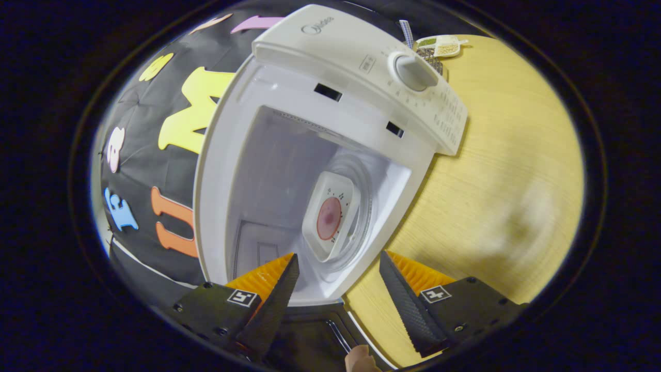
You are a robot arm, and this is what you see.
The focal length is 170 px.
Operator: Is the oven at pixel x=331, y=104 less than 30 centimetres out from the lens? Return a boolean.
Robot: true
Operator: how far is the point at x=398, y=92 from the point at x=251, y=109 in real life
Robot: 11.6 centimetres
Operator: Give me the depth of the point at x=413, y=176.
Robot: 18.5 centimetres
